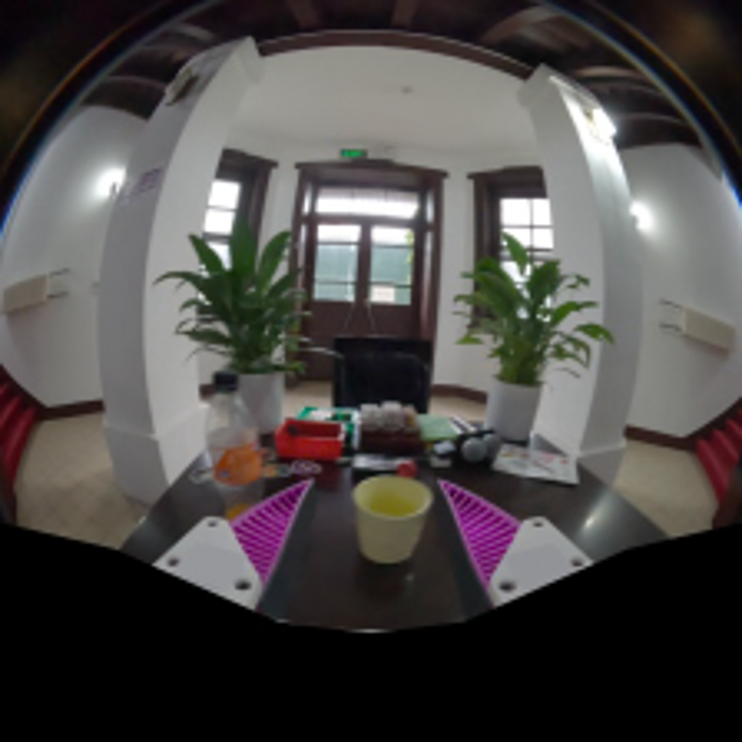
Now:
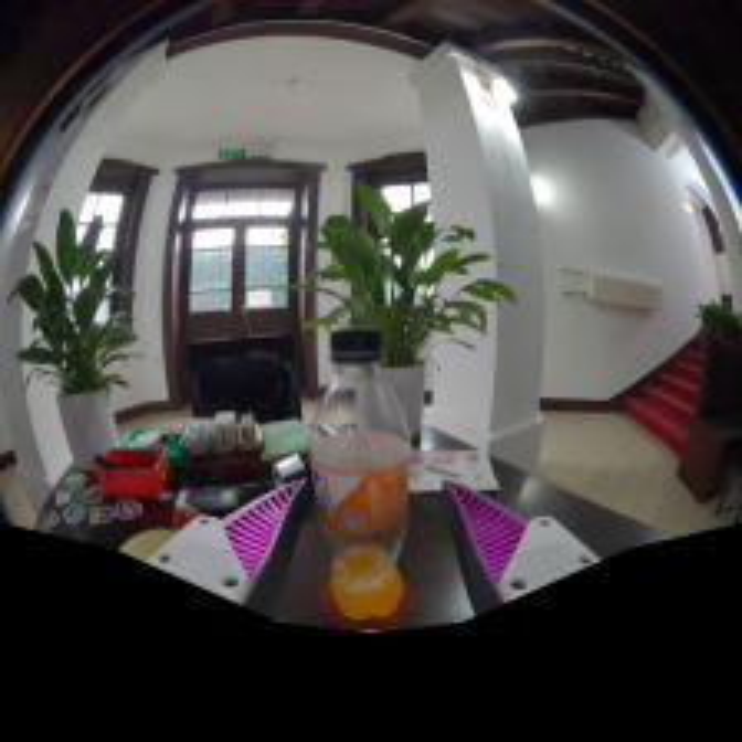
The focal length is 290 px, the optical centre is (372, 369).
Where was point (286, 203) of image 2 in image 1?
[410, 206]
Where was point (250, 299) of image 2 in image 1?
[374, 294]
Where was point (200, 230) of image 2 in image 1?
[325, 223]
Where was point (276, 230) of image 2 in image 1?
[401, 231]
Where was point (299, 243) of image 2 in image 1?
[424, 246]
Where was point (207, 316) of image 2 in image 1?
[330, 305]
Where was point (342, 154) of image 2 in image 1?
[463, 162]
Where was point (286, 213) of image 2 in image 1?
[411, 216]
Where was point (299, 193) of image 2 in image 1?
[423, 198]
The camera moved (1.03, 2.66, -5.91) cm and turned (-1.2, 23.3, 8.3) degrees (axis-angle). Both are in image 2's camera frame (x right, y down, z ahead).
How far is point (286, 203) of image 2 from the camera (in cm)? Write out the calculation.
In image 1: (410, 206)
Lens distortion: too large to triangulate
Depth by eye ~ 346.9 cm
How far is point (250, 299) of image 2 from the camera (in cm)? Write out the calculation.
In image 1: (374, 294)
Lens distortion: too large to triangulate
Depth by eye ~ 351.5 cm
